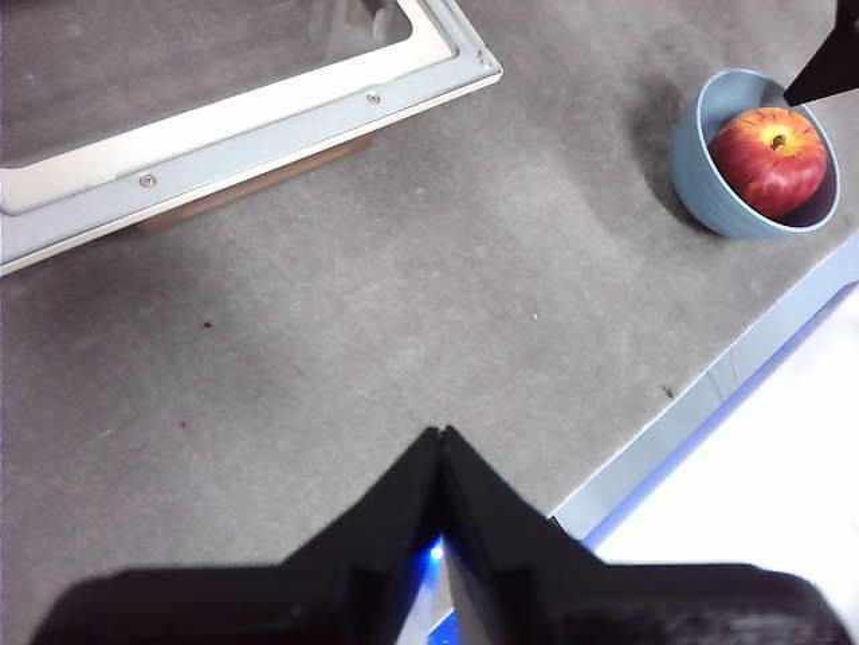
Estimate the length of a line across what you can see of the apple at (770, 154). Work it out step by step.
Actual span ≈ 7.2 cm
Opposite edges: (734, 118), (812, 196)
Span in pixels = √((812 − 734)² + (196 − 118)²) = 110 px
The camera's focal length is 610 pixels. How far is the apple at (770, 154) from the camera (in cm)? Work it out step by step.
Depth = focal length × actual span / span in pixels = 610 × 7.2 / 110 = 39.9 cm
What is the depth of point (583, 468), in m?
0.35
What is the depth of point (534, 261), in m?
0.38
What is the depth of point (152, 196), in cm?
26.8
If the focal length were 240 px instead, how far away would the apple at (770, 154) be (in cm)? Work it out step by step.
Depth = focal length × actual span / span in pixels = 240 × 7.2 / 110 = 15.7 cm
